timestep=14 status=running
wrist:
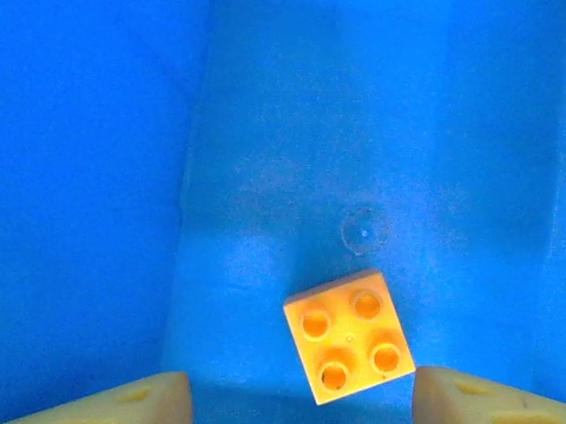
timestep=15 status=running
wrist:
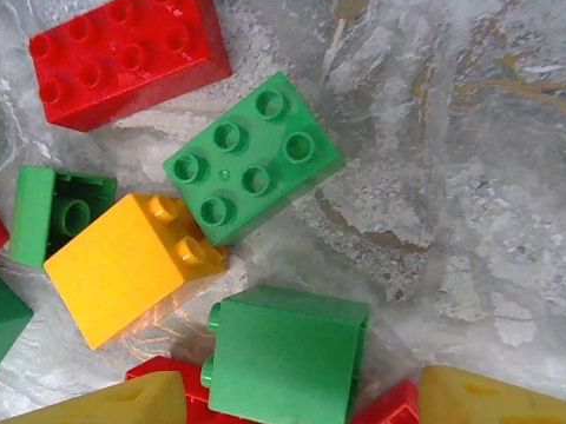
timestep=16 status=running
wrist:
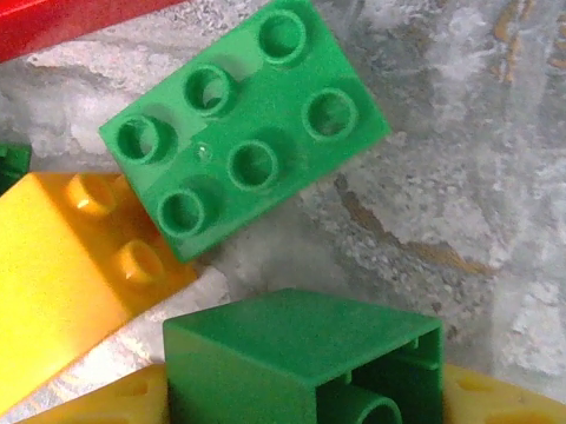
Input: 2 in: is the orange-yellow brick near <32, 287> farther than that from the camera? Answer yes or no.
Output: yes
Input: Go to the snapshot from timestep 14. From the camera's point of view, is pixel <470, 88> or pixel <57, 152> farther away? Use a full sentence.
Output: Comparing pixel <470, 88> and pixel <57, 152>, the more distant object is pixel <470, 88>.
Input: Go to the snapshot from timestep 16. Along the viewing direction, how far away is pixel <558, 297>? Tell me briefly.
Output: The camera depth at pixel <558, 297> is 3.7 in.
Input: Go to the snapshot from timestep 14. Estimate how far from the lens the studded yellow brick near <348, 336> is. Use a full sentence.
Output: Along the camera's viewing axis, the studded yellow brick near <348, 336> is 5.2 in out.
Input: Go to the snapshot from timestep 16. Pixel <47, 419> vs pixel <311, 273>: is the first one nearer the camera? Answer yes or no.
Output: yes
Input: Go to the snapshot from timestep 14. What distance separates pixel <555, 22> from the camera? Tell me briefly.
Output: Pixel <555, 22> appears at a camera distance of 6.1 in.
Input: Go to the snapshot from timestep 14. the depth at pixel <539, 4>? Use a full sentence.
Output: From where the picture was taken, pixel <539, 4> is about 6.2 in away.
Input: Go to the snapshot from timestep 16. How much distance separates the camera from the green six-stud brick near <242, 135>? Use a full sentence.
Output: Along the camera's viewing axis, the green six-stud brick near <242, 135> is 3.4 in out.
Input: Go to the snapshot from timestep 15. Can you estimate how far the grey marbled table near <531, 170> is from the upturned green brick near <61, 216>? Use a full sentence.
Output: The 3D distance between the upturned green brick near <61, 216> and the grey marbled table near <531, 170> comes to 5.8 in.
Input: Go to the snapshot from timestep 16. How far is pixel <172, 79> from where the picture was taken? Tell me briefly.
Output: Pixel <172, 79> lies at roughly 3.4 in from the camera.
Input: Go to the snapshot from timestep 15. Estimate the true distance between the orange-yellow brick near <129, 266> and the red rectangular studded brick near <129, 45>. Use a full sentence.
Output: Going straight from the orange-yellow brick near <129, 266> to the red rectangular studded brick near <129, 45> covers 2.8 in.
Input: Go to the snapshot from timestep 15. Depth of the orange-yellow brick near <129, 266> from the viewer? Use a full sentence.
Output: Looking through the camera, the orange-yellow brick near <129, 266> is about 5.3 in away.
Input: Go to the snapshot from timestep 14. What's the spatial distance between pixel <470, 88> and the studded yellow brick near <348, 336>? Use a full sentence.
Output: The direct distance between pixel <470, 88> and the studded yellow brick near <348, 336> works out to 3.7 in.
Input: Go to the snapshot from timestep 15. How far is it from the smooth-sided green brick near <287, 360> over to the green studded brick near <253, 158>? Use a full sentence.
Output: Between the smooth-sided green brick near <287, 360> and the green studded brick near <253, 158>, the distance is 2.3 in.
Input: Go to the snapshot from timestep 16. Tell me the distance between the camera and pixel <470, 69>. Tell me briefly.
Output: The range from the camera to pixel <470, 69> is 3.7 in.
